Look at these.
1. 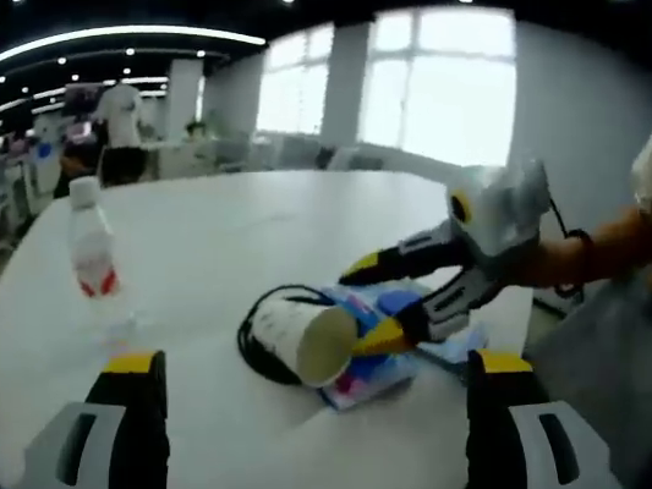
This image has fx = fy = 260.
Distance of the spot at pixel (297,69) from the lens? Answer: about 333.8 cm
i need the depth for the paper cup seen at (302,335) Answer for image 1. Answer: about 17.6 cm
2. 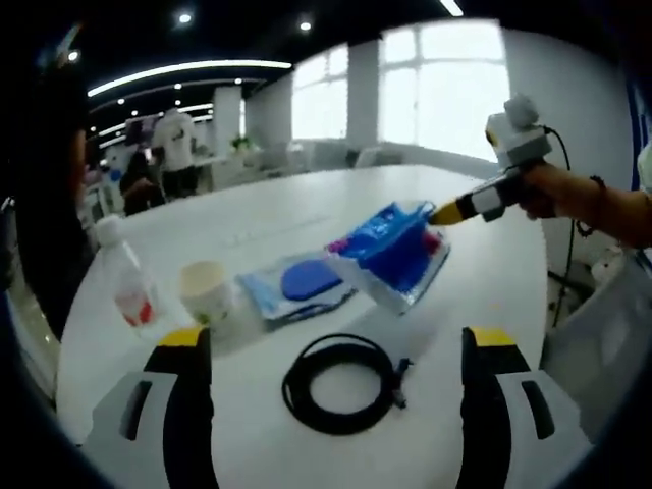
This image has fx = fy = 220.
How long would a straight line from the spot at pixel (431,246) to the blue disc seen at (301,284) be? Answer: about 19.0 cm
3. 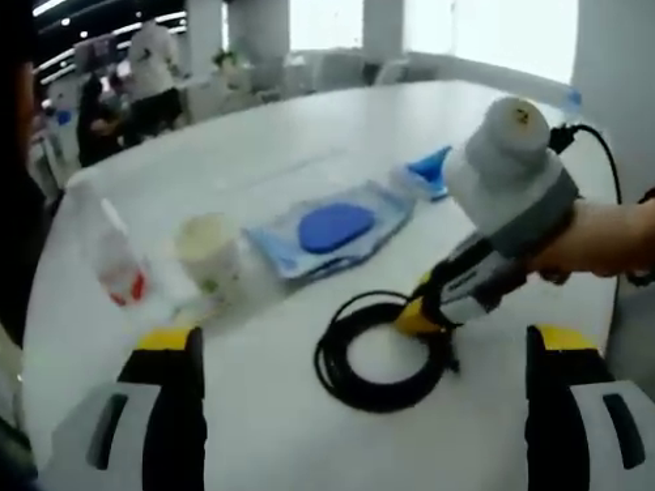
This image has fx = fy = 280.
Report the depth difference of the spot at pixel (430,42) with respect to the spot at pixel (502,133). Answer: about 194.1 cm
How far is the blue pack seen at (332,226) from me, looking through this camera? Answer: about 34.9 cm
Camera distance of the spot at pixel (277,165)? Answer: about 52.8 cm
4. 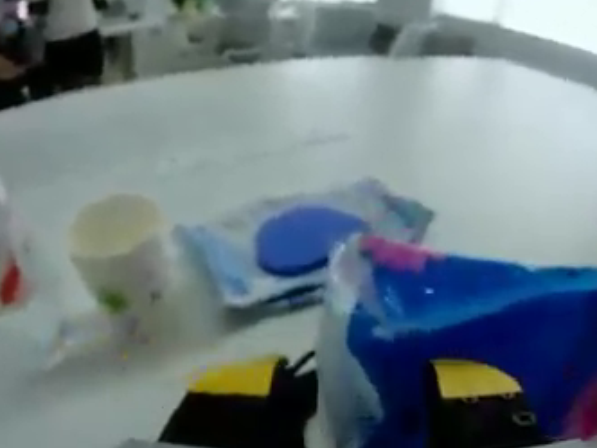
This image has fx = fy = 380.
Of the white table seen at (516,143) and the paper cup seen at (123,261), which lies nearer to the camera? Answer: the paper cup
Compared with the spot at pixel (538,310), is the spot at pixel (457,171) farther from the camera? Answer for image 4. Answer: yep
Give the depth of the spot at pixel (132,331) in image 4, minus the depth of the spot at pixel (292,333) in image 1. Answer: 5.7 cm
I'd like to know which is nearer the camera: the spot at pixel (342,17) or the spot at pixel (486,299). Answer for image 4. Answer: the spot at pixel (486,299)
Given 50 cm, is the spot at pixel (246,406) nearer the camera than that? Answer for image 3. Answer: yep
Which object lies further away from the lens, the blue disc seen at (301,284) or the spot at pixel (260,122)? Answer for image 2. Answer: the spot at pixel (260,122)
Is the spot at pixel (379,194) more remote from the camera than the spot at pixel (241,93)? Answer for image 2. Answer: nope
